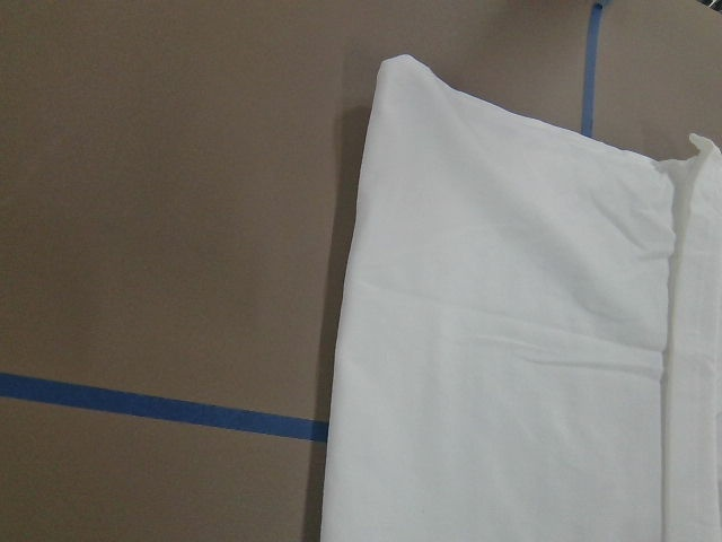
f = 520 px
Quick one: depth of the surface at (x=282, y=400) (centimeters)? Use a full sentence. Seen from the camera, the surface at (x=282, y=400) lies at a depth of 26.7 cm.
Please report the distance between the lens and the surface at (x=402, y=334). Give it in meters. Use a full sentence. The range from the camera to the surface at (x=402, y=334) is 0.294 m.
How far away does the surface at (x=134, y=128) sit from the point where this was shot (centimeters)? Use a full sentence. The estimated depth of the surface at (x=134, y=128) from the camera is 26.8 cm.
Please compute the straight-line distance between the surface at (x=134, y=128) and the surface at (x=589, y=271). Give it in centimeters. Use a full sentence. The direct distance between the surface at (x=134, y=128) and the surface at (x=589, y=271) works out to 29.0 cm.
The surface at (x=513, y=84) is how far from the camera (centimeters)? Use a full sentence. From the viewpoint of this photo, the surface at (x=513, y=84) is 36.2 cm away.
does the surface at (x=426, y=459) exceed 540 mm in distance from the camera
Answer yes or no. No
